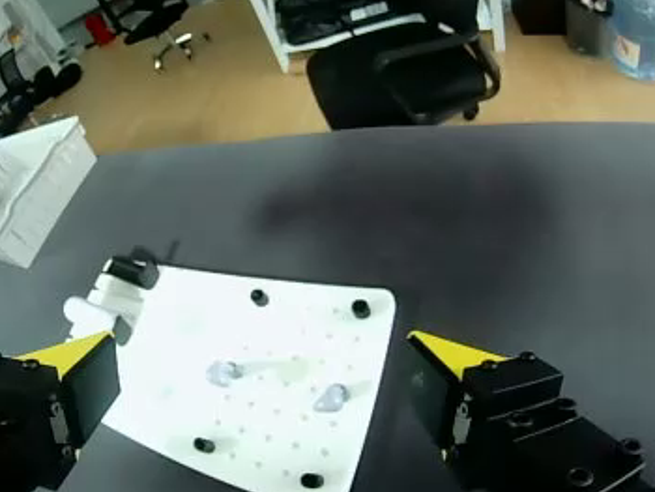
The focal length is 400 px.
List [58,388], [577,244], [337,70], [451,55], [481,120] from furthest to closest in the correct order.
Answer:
[481,120] → [337,70] → [451,55] → [577,244] → [58,388]

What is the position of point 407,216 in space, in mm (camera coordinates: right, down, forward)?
(66, -24, 324)

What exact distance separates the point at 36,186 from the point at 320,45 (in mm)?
1743

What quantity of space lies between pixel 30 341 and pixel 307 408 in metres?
0.340

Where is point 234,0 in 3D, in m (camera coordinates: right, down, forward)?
(-0.828, -2.323, 3.171)

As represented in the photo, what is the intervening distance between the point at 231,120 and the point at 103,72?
240.8 centimetres

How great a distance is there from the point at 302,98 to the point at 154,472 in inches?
72.06

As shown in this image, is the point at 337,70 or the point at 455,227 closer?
the point at 455,227

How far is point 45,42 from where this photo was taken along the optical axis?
3.613m

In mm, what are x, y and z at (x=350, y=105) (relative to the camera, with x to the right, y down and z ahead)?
(68, -370, 1007)

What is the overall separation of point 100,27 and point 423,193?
5004 millimetres

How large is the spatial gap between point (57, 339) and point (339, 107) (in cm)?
88.1

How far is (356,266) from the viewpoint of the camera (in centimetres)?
31.0

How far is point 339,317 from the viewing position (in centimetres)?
28.2

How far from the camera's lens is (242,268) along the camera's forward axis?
0.339 m

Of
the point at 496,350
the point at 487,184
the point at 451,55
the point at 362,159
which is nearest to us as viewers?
the point at 496,350

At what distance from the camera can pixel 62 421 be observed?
64mm

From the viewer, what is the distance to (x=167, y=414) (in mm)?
267

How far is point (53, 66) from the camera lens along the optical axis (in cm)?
370.2

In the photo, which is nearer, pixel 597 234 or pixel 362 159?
pixel 597 234

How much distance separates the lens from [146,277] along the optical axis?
1.095 feet

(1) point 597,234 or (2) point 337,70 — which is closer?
(1) point 597,234

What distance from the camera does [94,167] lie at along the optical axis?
0.532m
